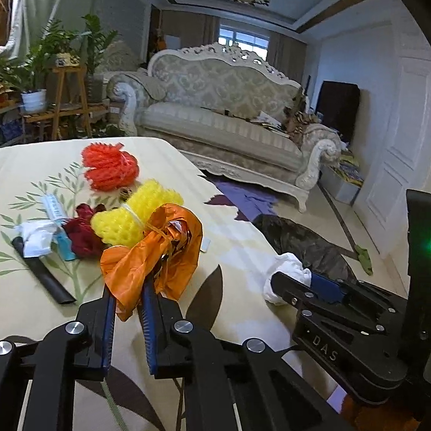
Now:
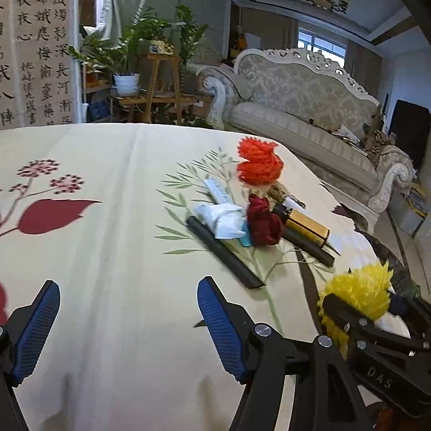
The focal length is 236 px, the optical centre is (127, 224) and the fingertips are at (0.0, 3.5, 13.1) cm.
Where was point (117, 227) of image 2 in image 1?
out of view
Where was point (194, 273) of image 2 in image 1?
[8, 294]
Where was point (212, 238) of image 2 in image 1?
[24, 257]
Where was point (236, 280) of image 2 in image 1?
[48, 297]
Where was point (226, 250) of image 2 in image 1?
[42, 267]
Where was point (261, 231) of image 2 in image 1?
[76, 244]
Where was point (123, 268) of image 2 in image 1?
out of view
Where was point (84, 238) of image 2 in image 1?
out of view
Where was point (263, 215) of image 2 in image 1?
[76, 227]
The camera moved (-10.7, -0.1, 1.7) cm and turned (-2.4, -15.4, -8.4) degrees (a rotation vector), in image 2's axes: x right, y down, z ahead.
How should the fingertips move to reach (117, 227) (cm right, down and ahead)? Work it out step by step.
In image 1: out of view, so can't triangulate
Depth ≈ 21.2 cm
Right of the camera = (x − centre x) × depth ÷ focal length = (117 − 127) × 21.2 ÷ 236 = -0.9 cm
Down from the camera = (y − centre y) × depth ÷ focal length = (227 − 224) × 21.2 ÷ 236 = 0.3 cm
From the fingertips = (right, down, depth) − fingertips = (-0.9, 0.3, 21.2) − (0.0, 3.5, 13.1) = (-0.9, -3.2, 8.1) cm
Between the fingers? no
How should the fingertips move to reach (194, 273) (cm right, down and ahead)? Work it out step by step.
In image 1: (8, 294)
Lens distortion: too large to triangulate
Depth ≈ 17.4 cm
Right of the camera ≈ 5.1 cm
Down from the camera ≈ 3.8 cm
From the fingertips = (right, down, depth) − fingertips = (5.1, 3.8, 17.4) − (0.0, 3.5, 13.1) = (5.1, 0.3, 4.3) cm
Between the fingers? no
